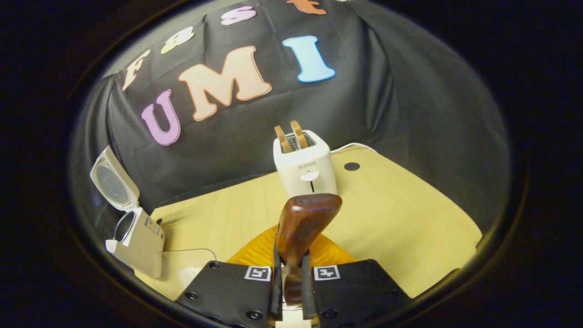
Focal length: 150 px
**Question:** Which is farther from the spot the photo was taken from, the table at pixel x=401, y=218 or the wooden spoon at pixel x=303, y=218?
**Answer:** the table

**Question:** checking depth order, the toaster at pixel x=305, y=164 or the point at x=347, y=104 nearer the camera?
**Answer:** Should be the toaster at pixel x=305, y=164.

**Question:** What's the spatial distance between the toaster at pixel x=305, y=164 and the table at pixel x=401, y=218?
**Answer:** I'd say 0.269 m.

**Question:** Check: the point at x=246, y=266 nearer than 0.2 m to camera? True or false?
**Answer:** True.

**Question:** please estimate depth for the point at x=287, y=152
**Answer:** Somewhere near 0.358 m.

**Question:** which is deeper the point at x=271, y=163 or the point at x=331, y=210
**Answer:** I think the point at x=271, y=163.

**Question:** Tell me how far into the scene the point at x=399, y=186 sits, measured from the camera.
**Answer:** I'd estimate 0.329 m.

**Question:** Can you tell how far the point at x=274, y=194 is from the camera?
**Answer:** That's 0.457 m.

